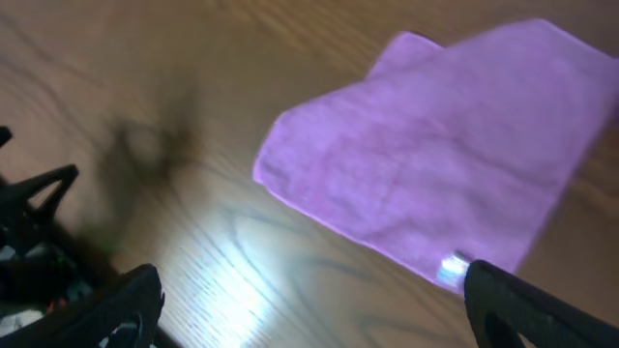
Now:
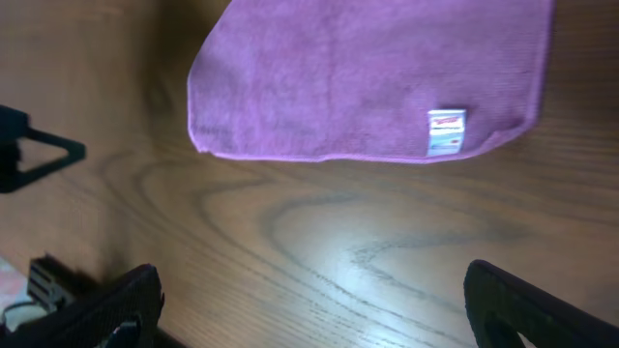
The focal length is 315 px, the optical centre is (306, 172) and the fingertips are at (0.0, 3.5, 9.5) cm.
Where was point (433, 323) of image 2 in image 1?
out of view
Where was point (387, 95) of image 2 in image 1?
[426, 226]
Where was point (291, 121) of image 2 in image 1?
[348, 202]
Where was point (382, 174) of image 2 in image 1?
[400, 273]
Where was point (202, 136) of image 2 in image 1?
[265, 173]
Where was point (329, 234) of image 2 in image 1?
[344, 297]
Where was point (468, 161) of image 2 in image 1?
[459, 296]
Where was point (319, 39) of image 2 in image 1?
[395, 157]
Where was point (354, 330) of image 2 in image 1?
out of view
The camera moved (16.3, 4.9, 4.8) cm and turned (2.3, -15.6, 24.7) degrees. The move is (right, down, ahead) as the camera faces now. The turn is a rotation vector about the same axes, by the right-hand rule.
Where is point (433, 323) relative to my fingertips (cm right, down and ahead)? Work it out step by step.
Match in image 1: out of view, so can't triangulate
Depth ~ 21.6 cm
Right of the camera ~ 8.8 cm
Down from the camera ~ 10.5 cm
From the fingertips = (right, down, depth) - fingertips = (8.8, 10.5, 21.6) - (0.0, 3.5, 9.5) = (8.8, 7.0, 12.1) cm
If I closed now, would that point be between the fingertips? no
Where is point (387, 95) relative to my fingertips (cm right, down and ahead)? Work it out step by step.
Match in image 1: (426, 226)
Lens distortion: small
Without the rotation = (426, 226) rotated by (-2.3, 15.6, -24.7) degrees = (555, 164)
Disparity in x = 555 - 387 = 168 px
Pixels from centre = 555 - 306 = 249 px
Depth = (focal length * move right - pixels from centre * move ahead) / disparity = (315 * 16.3 - 249 * 4.8) / 168 = (5134.5 - 1195.2) / 168 = 3939.3 / 168 = 23.4 cm
Right of the camera = (x - centre x) * depth / focal length = (387 - 306) * 23.4 / 315 = 6.0 cm
Down from the camera = (y - centre y) * depth / focal length = (95 - 172) * 23.4 / 315 = -5.7 cm
From the fingertips = (right, down, depth) - fingertips = (6.0, -5.7, 23.4) - (0.0, 3.5, 9.5) = (6.0, -9.2, 13.9) cm
If I closed now, would that point be between the fingertips? no
